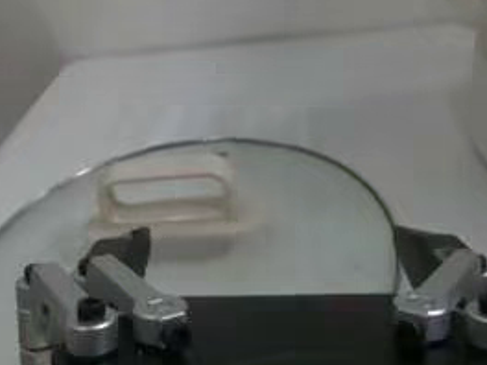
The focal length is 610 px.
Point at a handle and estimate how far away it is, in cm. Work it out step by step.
Position in the image: (155, 190)
Opposite edges: (98, 192), (232, 186)
Size in pixels = √((232 - 98)² + (192 - 186)²) = 134 px
Actual size ≈ 8.5 cm
Depth = focal length · actual size / size in pixels = 610 · 8.5 / 134 = 38.7 cm
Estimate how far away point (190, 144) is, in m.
0.532
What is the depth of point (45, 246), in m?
0.428
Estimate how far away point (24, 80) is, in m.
0.796
